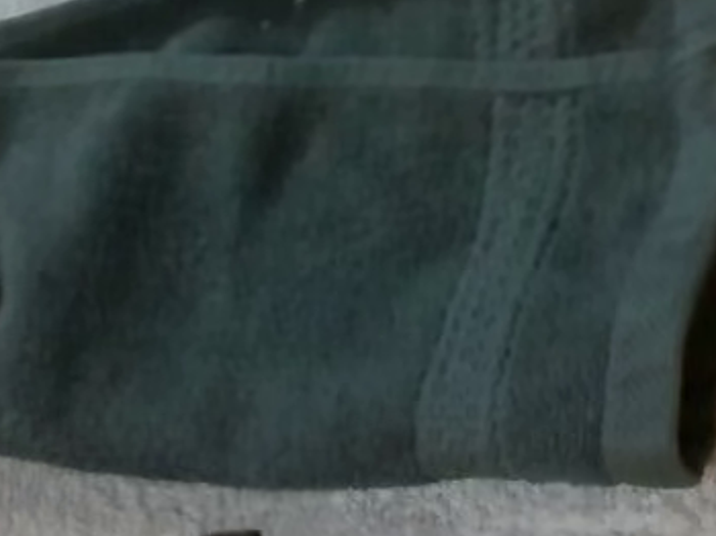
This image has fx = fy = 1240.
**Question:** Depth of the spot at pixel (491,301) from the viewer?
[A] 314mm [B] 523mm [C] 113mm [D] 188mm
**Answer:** A

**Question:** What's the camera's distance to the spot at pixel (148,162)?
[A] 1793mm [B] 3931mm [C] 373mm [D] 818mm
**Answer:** C

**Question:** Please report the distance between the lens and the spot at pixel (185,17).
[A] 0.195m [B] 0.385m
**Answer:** B

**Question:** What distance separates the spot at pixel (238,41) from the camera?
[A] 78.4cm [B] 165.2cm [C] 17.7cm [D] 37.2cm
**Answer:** D

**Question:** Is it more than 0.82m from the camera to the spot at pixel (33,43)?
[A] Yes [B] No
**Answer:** B

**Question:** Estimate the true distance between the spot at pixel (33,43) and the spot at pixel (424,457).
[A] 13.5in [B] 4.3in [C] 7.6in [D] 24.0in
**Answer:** C

